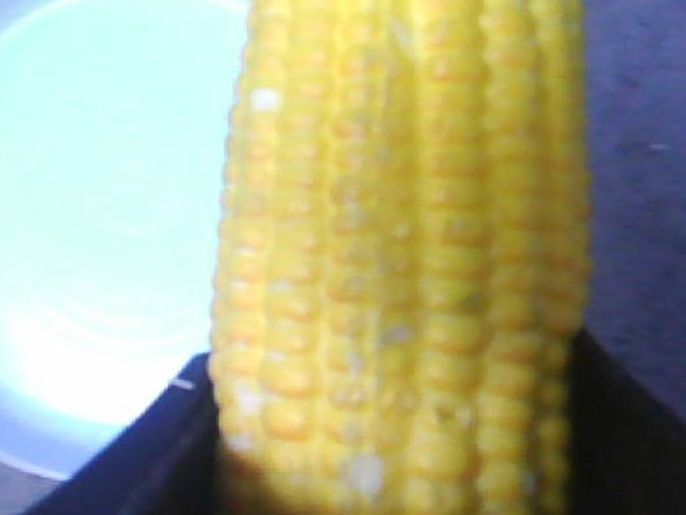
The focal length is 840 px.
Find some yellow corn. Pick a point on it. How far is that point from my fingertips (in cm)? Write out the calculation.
Where the fingertips would meet: at (402, 413), depth ≈ 11.7 cm
Yellow corn: at (413, 185), depth ≈ 8.6 cm
Forward = object depth - fingertip depth = 8.6 - 11.7 = -3.1 cm
Right of the fingertips ≈ 0.0 cm
Down from the fingertips ≈ -3.2 cm
Straight-line distance = sqrt(forward^2 + right^2 + down^2) = sqrt((-3.1)^2 + 0.0^2 + (-3.2)^2) = 4.5 cm
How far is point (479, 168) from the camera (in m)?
0.087
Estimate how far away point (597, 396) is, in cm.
9.1
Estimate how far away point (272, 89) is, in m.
0.091
